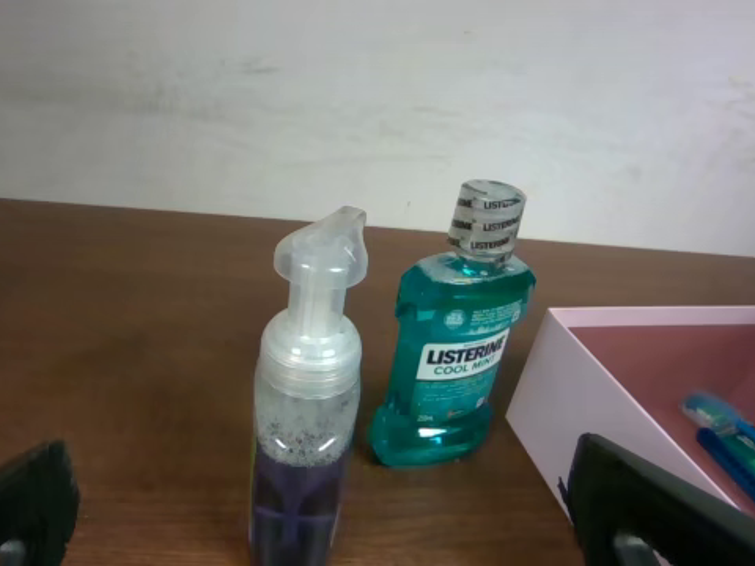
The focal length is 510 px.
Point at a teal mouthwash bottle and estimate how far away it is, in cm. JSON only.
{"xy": [467, 285], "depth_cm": 24.6}
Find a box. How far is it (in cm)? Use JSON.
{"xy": [620, 360], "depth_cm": 33.0}
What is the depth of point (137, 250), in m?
0.522
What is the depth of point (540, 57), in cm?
54.2
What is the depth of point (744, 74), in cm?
55.7
